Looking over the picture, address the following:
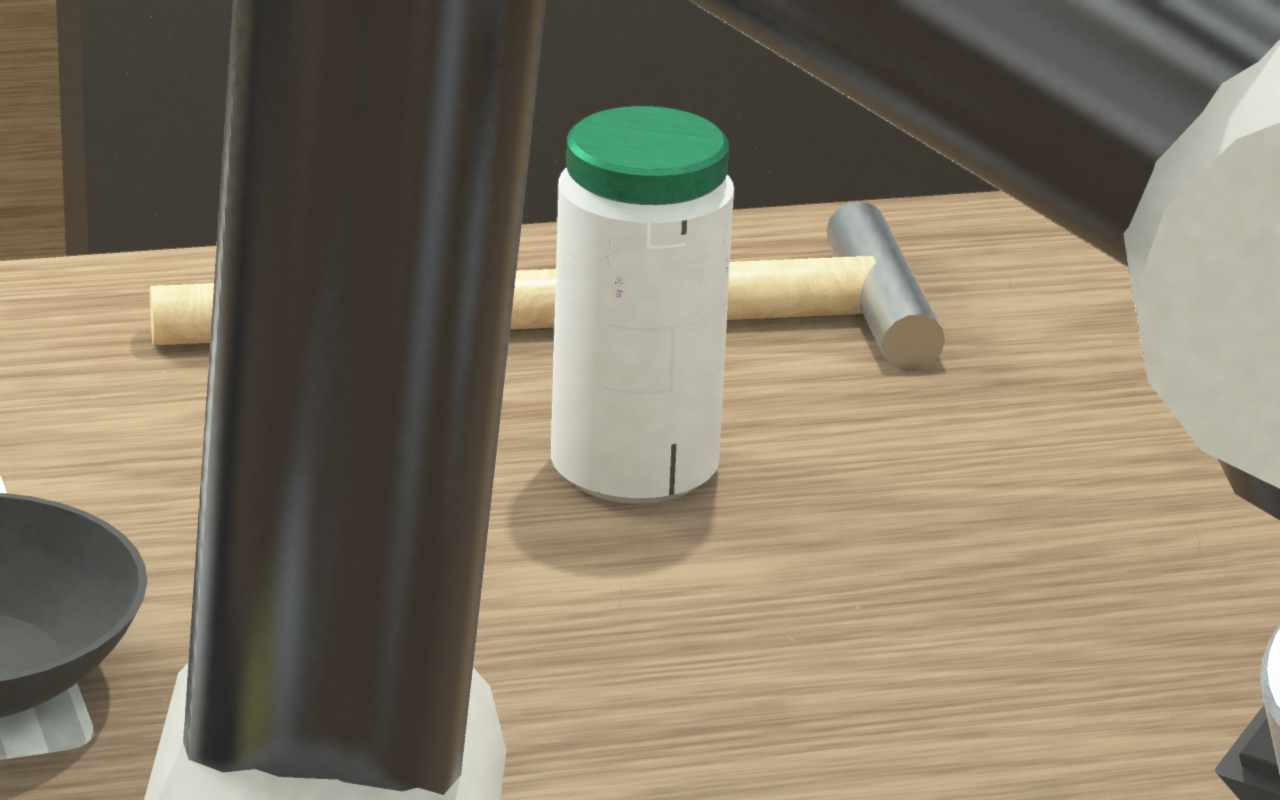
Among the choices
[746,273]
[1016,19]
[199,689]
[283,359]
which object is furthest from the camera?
[746,273]

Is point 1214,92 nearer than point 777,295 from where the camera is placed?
Yes

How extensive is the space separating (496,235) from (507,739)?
16.59 inches

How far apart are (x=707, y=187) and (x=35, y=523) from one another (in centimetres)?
27.7

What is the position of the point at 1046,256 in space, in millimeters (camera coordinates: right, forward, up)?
(180, 1680, 64)

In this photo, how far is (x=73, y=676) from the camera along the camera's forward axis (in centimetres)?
129.6

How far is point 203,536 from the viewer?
979 mm

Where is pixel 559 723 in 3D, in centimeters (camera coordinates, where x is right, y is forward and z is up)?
(-2.8, 133.1, -11.4)

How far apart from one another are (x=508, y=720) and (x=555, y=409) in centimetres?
17.7

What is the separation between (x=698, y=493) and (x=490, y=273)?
1.811ft

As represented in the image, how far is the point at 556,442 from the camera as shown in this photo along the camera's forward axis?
147.5cm

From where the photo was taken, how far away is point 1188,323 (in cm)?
84.4

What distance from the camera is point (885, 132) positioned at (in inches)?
109.16

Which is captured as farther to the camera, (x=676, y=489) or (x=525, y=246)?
(x=525, y=246)

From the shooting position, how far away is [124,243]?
2.67 m

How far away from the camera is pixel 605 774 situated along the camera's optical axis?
130.4cm

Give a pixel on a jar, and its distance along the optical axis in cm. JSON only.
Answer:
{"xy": [641, 304], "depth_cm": 142.3}

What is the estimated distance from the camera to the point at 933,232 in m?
1.70
